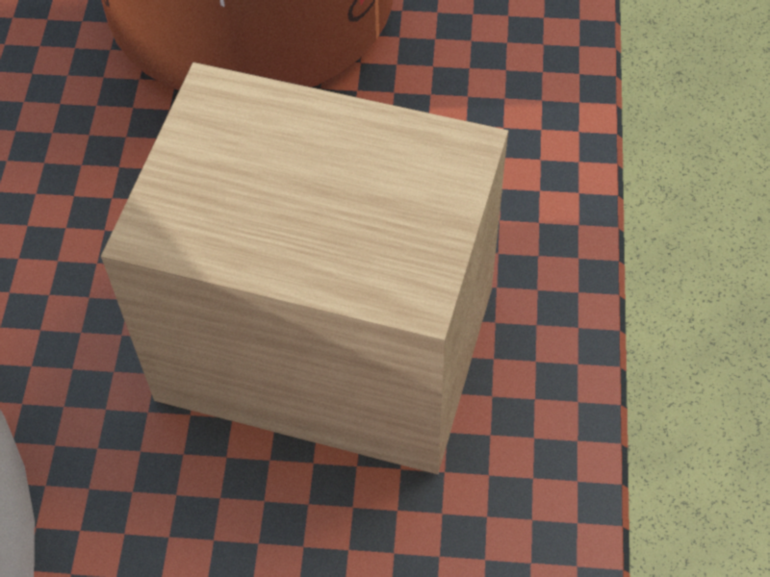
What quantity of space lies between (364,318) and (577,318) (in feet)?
0.298

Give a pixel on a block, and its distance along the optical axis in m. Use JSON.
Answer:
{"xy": [311, 263], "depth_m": 0.263}

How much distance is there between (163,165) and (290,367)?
0.051 meters

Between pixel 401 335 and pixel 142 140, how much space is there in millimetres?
136

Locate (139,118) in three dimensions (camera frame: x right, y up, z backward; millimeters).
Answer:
(-68, 47, -365)

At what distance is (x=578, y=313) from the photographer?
1.085ft

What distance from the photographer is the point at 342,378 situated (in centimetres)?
28.0

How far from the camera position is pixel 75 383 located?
32.3 centimetres

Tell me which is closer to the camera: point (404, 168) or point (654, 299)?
point (404, 168)

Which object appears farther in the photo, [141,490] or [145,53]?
[145,53]

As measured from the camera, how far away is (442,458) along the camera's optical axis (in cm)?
30.9

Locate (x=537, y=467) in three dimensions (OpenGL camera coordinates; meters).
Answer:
(0.036, -0.042, -0.309)

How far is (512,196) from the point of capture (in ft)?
1.147

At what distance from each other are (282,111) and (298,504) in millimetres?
91

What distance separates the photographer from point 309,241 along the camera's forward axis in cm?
26.5

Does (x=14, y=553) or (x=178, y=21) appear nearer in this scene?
(x=14, y=553)

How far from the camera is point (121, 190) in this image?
1.157ft

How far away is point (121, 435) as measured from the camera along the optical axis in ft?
1.034
